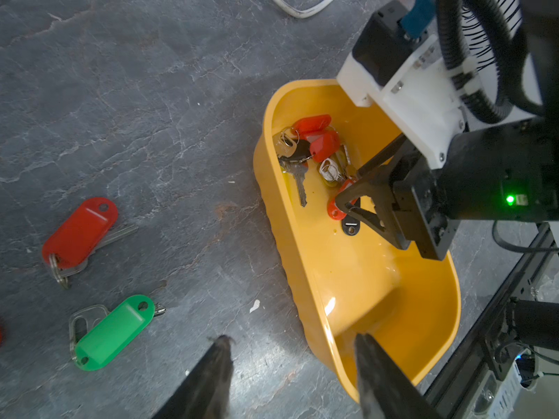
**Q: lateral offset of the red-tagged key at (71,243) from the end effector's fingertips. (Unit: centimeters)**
Maybe 14.5 cm to the left.

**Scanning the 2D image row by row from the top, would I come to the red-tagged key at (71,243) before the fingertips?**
Yes.

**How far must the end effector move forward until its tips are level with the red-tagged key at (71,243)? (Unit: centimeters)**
6.5 cm in the pointing direction.

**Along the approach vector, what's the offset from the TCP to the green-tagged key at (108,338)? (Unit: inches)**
Something like 1.5 in.

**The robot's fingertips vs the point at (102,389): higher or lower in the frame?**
The robot's fingertips are higher in the frame.

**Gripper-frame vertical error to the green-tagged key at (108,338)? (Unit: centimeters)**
It's 4.9 cm down in the gripper's frame.

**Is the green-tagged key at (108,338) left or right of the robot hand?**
The green-tagged key at (108,338)? left.

